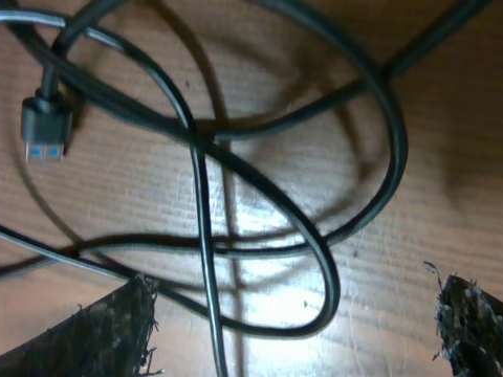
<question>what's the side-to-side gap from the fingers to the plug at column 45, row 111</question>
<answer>Roughly 8.7 centimetres to the left.</answer>
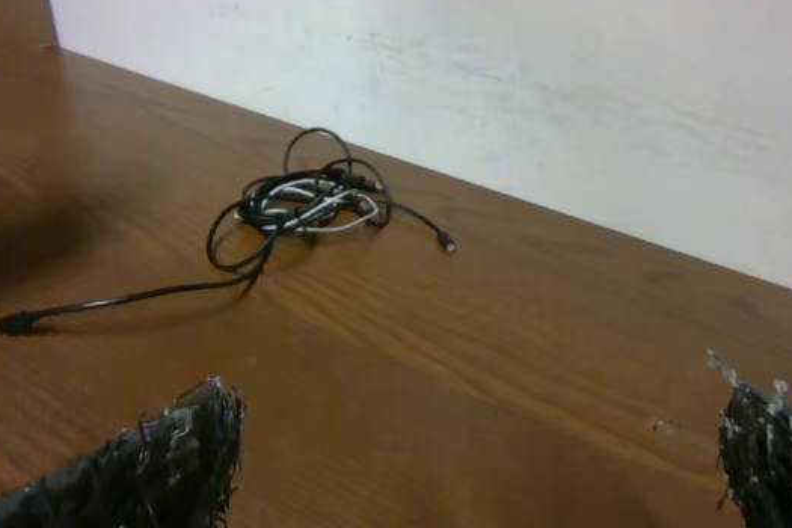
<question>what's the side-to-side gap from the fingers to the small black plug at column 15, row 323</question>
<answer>Roughly 29.1 centimetres to the left.</answer>
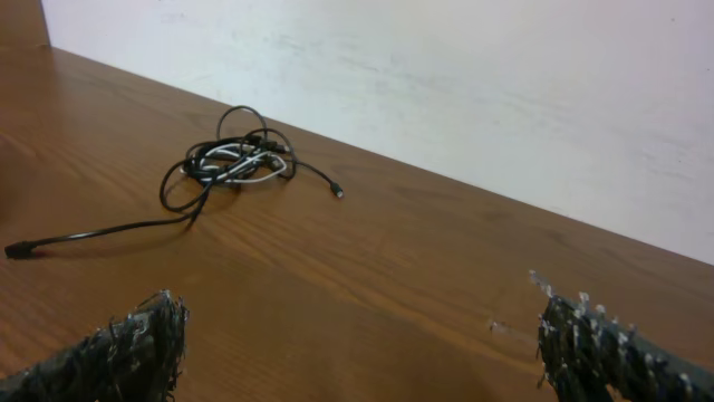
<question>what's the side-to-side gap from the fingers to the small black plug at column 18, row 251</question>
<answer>Roughly 29.1 centimetres to the left.</answer>
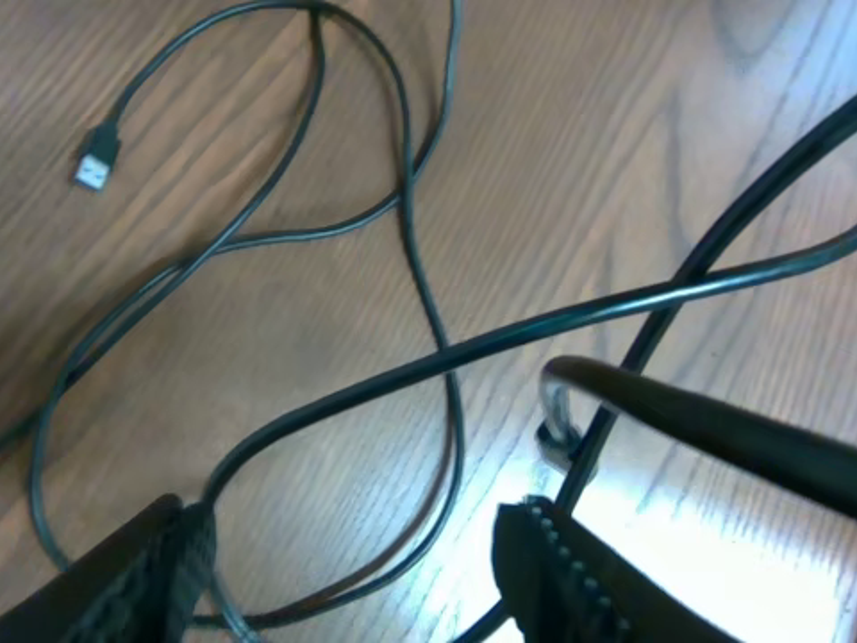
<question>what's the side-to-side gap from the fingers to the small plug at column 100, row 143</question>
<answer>Roughly 12.5 centimetres to the left.</answer>
